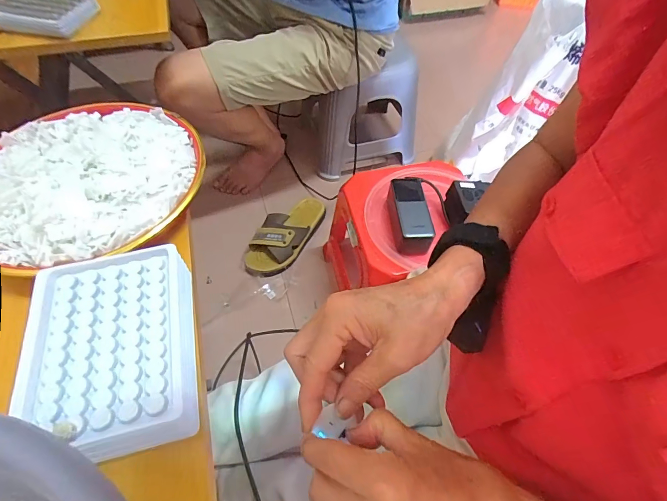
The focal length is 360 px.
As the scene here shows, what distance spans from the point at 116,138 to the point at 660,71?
415mm

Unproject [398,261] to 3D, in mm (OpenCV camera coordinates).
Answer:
(107, 18, 599)

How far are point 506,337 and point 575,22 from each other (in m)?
0.748

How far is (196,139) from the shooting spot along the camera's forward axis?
0.378 metres

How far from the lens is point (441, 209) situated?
68.6cm

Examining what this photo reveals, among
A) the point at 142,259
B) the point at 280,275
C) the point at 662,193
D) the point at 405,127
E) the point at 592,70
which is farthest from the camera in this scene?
the point at 405,127

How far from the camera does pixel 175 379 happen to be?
0.233 m

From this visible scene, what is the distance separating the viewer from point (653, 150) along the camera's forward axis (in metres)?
0.178

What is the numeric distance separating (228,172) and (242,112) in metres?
0.306

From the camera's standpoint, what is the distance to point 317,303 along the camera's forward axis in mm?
855

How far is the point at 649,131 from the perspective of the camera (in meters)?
0.177

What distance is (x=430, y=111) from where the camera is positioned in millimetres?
1866

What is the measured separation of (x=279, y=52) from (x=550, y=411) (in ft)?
2.279

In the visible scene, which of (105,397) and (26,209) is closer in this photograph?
(105,397)

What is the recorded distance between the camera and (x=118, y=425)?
213 millimetres

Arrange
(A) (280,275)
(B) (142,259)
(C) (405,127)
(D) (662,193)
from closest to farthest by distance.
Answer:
(D) (662,193)
(B) (142,259)
(A) (280,275)
(C) (405,127)

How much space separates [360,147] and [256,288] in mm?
480

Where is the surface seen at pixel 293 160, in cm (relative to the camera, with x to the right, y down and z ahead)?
(-12.2, -27.6, 110.4)

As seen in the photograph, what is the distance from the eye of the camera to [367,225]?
641 millimetres

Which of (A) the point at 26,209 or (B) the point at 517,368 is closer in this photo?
(B) the point at 517,368

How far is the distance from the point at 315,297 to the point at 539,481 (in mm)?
635

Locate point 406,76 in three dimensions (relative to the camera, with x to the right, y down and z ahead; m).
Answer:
(0.184, -0.437, 0.904)

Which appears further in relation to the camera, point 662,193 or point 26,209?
point 26,209
